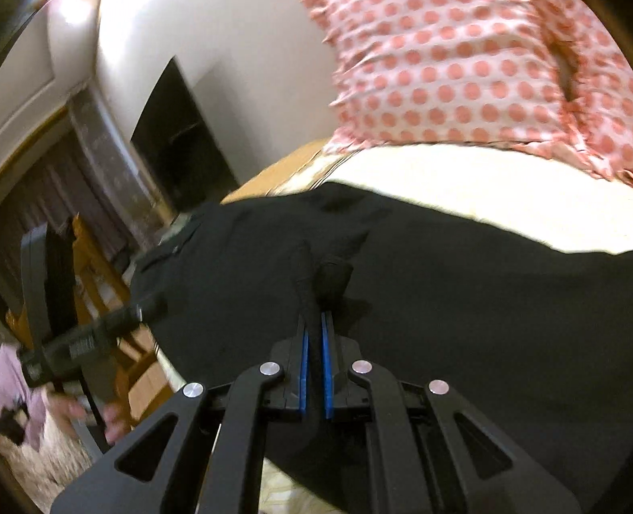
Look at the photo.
Estimate the camera's range to the spot at pixel [494, 140]. Reply in plain English.
Answer: Close to 27.0 cm.
If you measured from the camera, would the spot at pixel [139, 175] or the spot at pixel [155, 302] be closer? Reply in plain English.
Answer: the spot at pixel [155, 302]
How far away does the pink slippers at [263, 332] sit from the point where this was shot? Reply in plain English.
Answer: I'd need a view that shows the pink slippers, and this one doesn't.
